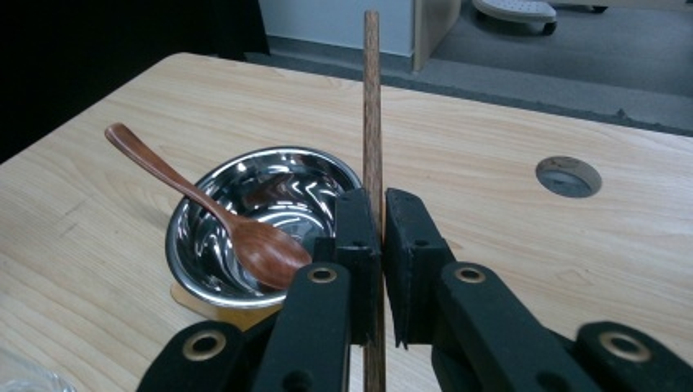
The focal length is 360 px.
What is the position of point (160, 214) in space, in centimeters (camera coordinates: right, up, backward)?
(-16.5, -1.6, -31.7)

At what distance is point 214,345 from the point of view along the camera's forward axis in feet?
0.19

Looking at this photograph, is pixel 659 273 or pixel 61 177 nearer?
pixel 659 273

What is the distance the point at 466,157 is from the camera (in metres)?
0.32

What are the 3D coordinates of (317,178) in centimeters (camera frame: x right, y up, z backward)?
(-2.0, 1.4, -27.1)

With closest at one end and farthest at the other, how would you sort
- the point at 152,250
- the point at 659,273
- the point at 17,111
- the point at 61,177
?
the point at 659,273 < the point at 152,250 < the point at 61,177 < the point at 17,111

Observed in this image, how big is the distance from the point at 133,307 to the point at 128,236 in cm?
7.4

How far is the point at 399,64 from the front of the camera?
1.54 meters

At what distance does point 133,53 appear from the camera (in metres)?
1.11

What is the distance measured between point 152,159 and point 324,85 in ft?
0.78

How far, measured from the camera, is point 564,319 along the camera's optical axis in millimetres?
219

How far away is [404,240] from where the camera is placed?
0.261ft

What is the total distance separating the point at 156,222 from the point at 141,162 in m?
0.08

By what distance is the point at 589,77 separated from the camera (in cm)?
136.1

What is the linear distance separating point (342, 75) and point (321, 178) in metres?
1.37

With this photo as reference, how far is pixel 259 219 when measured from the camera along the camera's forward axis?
0.920 ft

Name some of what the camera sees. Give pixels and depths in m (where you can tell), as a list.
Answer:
- dark wooden spoon (203, 203): 0.250 m
- chopstick (371, 98)
- steel bowl (245, 203): 0.281 m

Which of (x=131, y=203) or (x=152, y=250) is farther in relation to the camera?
(x=131, y=203)
